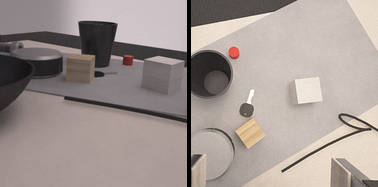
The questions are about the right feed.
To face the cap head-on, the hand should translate 52 millimetres left and 129 millimetres up.
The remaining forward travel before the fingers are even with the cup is 208 millimetres.
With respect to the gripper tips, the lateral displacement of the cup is 102 millimetres left.
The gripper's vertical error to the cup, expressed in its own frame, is 90 millimetres up.
